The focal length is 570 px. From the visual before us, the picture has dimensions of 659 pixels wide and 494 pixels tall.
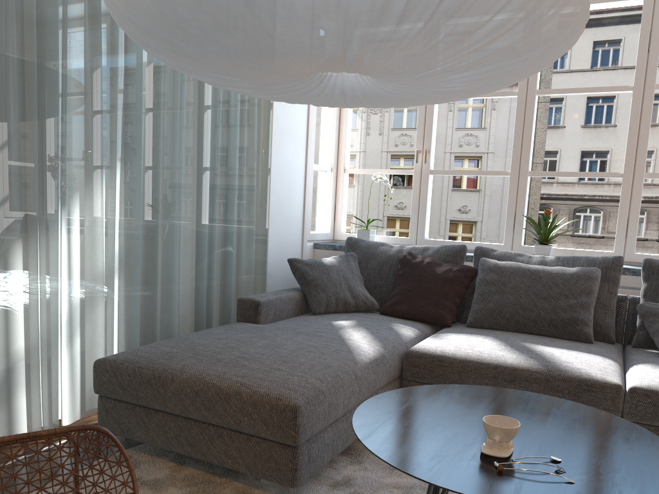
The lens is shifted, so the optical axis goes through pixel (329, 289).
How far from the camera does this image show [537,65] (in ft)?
5.70

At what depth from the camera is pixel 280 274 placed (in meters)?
3.89

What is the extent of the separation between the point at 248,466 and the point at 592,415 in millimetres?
1140

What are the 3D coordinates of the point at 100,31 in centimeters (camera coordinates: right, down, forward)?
(-96, -109, 239)

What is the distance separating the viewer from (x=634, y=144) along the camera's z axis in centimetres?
354

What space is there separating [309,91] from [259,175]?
62.4 inches

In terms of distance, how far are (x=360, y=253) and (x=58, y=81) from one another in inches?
80.9

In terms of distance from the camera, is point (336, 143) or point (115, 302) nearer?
point (115, 302)

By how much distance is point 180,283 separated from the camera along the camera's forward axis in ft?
9.83

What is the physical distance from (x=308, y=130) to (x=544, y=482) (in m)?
3.21

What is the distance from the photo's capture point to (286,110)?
373 centimetres

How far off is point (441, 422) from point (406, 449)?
0.78ft

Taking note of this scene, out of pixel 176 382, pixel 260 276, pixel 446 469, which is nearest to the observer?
pixel 446 469

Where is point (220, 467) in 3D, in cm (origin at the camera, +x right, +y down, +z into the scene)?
(-44, 71, 227)

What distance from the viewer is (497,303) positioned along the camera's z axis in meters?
3.15

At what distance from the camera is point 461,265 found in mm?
3395

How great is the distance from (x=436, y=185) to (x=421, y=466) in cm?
6194

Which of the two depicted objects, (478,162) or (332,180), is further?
(478,162)

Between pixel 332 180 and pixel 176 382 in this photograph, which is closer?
pixel 176 382

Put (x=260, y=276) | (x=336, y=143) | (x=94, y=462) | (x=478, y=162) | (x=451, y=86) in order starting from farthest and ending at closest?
(x=478, y=162)
(x=336, y=143)
(x=260, y=276)
(x=94, y=462)
(x=451, y=86)

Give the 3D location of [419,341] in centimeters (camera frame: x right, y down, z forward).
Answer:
(48, 28, 305)

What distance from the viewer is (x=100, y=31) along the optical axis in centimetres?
239

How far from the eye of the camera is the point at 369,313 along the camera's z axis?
347 cm
